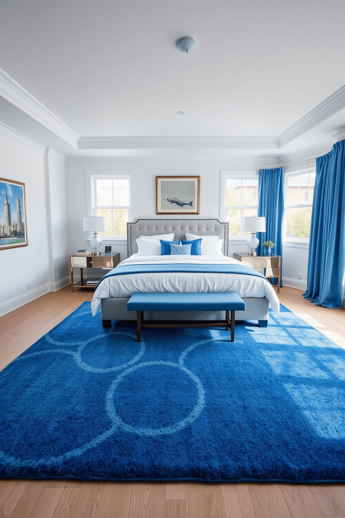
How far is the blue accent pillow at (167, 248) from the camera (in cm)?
469.1
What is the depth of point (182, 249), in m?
4.539
